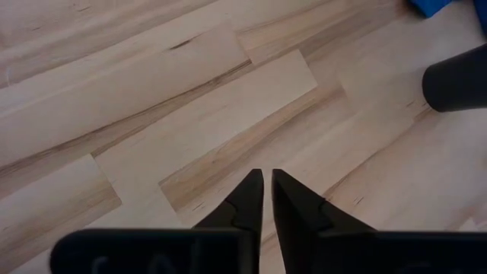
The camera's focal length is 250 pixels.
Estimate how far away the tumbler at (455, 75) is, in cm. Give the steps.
Real size ≈ 5.7 cm
Endpoints: (453, 57), (459, 110)
Apparent size = sqrt((459 - 453)^2 + (110 - 57)^2) = 53 px
Distance = focal length * real size / apparent size = 250 * 5.7 / 53 = 26.9 cm
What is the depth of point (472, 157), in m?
0.310
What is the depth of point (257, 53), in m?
0.230
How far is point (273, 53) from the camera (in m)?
0.234
